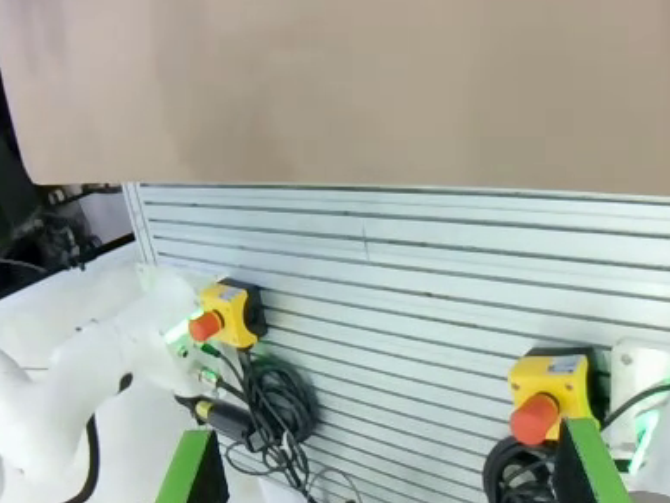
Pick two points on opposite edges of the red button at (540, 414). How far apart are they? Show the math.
Actual size ~ 4.8 cm
Endpoints: (517, 437), (554, 401)
Apparent size = sqrt((554 - 517)**2 + (437 - 401)**2) = 52 px
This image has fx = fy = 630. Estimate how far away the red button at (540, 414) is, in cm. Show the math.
Distance from the camera = focal length * actual size / apparent size = 630 * 4.8 / 52 = 58.2 cm
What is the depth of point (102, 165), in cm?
75.7
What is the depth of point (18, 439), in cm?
69.2
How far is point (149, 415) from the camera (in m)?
1.533
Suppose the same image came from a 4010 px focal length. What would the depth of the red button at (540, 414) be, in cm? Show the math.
Distance from the camera = focal length * actual size / apparent size = 4010 * 4.8 / 52 = 370.2 cm
